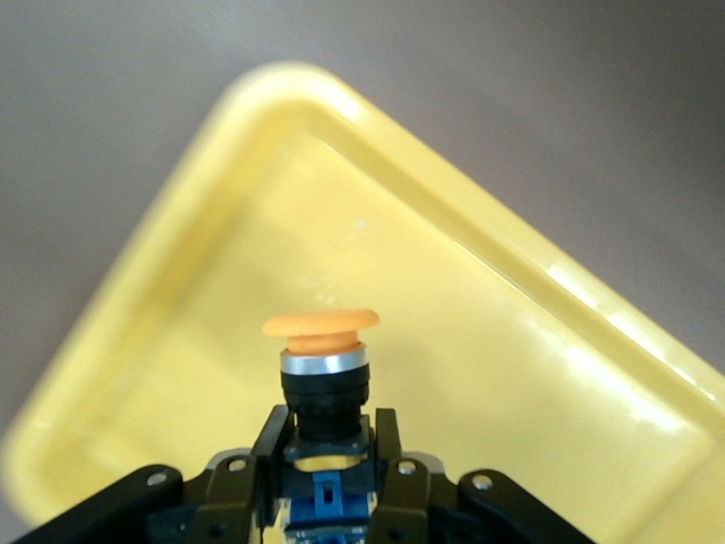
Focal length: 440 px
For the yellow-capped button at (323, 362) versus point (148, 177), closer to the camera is the yellow-capped button at (323, 362).
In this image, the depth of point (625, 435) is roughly 236 millimeters.
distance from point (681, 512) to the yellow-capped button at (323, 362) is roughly 237 millimeters
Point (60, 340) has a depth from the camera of 234 millimeters.
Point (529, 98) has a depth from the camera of 210 millimeters.
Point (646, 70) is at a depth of 207 millimeters.
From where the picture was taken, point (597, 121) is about 211 millimeters away.
